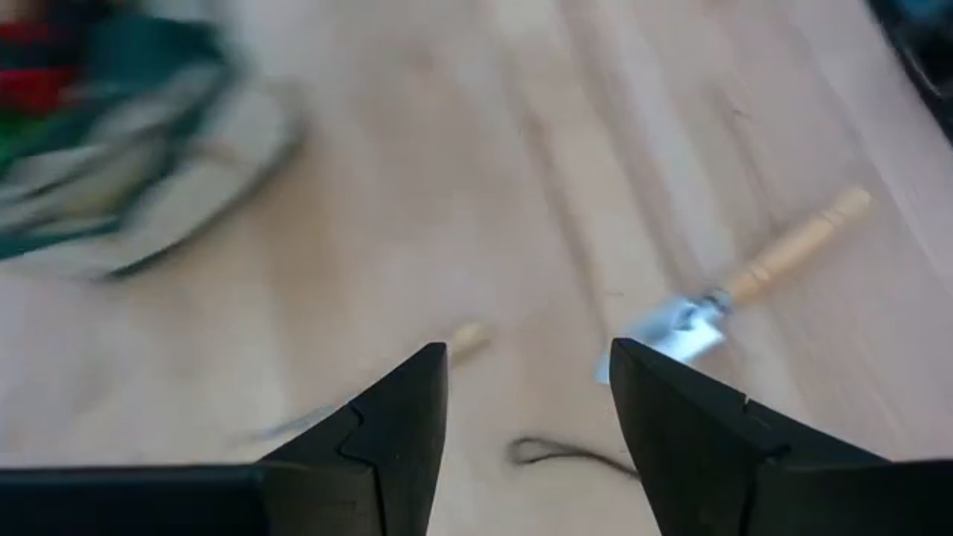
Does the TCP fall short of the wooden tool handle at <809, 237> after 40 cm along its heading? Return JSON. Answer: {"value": false}
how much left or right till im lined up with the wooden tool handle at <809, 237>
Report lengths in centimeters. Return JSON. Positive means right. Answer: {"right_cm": 18}
